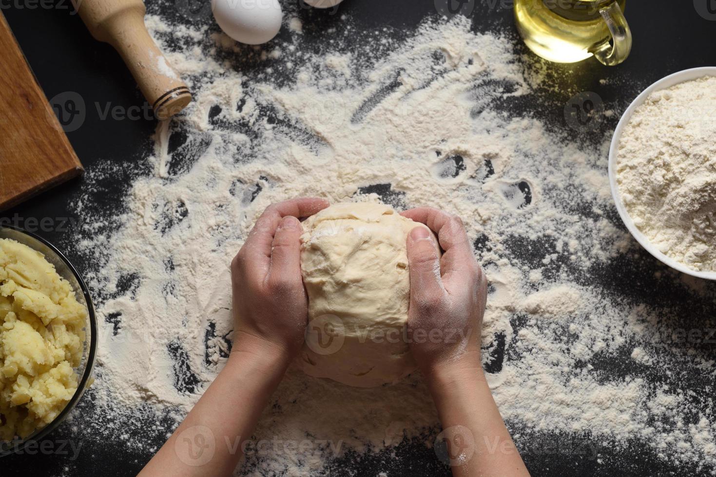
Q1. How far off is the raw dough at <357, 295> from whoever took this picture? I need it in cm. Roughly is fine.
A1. The raw dough at <357, 295> sits about 65 centimeters away.

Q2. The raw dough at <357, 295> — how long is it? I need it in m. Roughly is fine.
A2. It's 0.17 meters long.

